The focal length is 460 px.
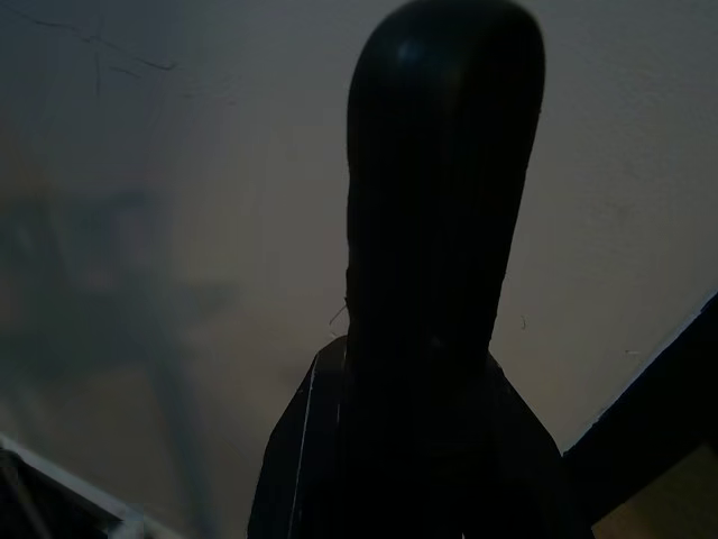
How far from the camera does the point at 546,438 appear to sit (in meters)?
0.074

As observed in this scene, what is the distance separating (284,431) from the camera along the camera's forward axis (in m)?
0.073

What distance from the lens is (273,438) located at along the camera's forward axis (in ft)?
0.243

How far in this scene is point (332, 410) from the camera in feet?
0.240

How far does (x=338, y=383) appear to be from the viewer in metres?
0.077

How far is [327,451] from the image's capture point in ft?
0.224
